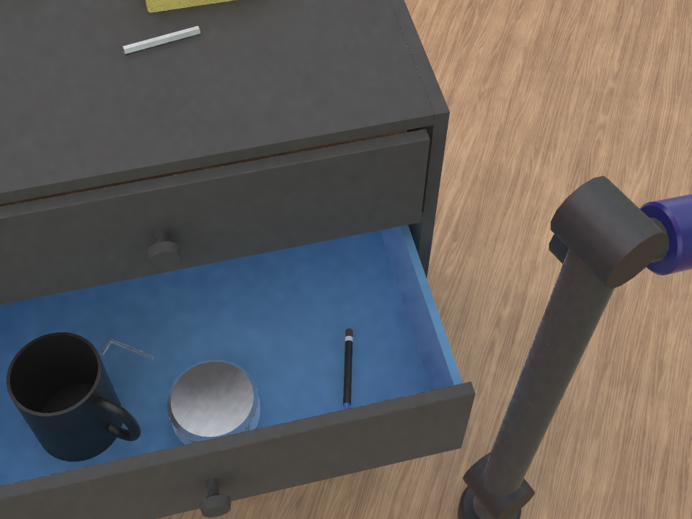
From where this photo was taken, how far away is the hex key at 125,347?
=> about 956 millimeters
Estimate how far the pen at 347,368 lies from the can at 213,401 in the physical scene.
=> about 137 millimeters
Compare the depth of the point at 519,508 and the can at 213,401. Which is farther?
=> the point at 519,508
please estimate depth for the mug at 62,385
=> about 923 millimeters
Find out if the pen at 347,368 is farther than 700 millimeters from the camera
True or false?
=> true
